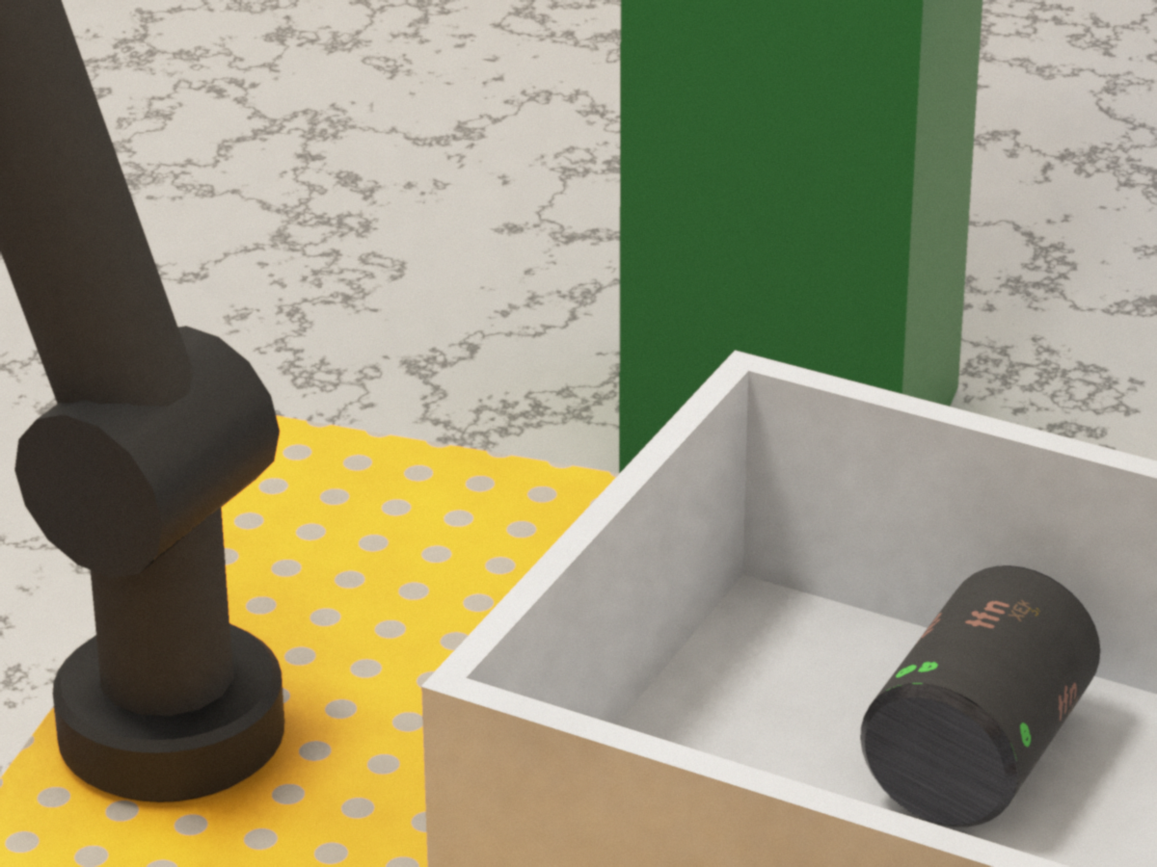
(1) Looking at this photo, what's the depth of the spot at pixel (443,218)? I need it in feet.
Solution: 12
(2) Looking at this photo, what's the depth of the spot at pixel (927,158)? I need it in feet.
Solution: 10
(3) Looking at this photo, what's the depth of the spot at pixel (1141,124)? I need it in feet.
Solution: 13
